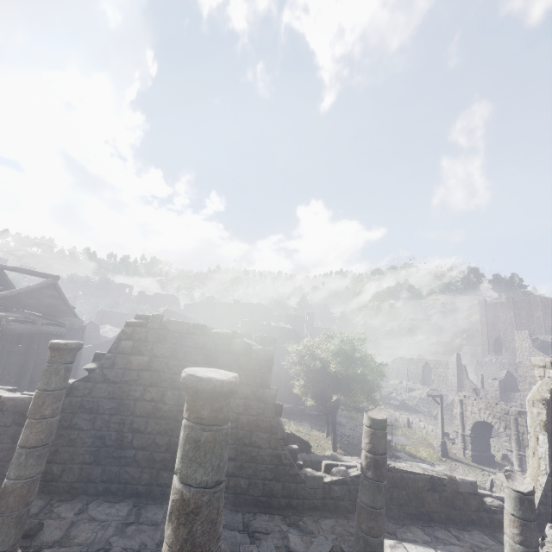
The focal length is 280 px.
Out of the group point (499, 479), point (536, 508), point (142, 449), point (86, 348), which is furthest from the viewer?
point (86, 348)

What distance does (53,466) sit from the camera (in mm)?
7340

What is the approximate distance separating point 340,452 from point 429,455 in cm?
816

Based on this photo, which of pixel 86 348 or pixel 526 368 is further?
pixel 526 368

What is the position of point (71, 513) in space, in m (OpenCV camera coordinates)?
(-4.84, 5.62, 6.53)

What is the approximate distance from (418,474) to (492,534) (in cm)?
242

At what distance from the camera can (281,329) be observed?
35625mm

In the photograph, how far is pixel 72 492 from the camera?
7.27m

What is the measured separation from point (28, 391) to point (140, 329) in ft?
56.2

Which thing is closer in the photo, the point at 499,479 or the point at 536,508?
the point at 536,508

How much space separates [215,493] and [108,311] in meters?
57.9

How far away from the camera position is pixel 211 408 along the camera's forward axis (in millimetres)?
2691

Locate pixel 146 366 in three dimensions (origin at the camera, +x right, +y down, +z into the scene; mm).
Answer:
(-3876, 2717, 8242)

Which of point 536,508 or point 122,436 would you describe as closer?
point 122,436

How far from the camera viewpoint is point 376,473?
6000mm

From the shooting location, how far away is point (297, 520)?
7543 mm

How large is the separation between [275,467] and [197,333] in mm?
4586

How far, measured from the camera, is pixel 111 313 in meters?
51.4

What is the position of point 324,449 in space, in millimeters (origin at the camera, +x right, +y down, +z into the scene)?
(3457, 12328, 19578)

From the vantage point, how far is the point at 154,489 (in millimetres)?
7555

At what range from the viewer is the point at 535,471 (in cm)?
941

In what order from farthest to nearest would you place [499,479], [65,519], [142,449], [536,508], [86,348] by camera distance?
[86,348] > [499,479] > [536,508] > [142,449] > [65,519]

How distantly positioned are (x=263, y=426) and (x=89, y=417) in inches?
194
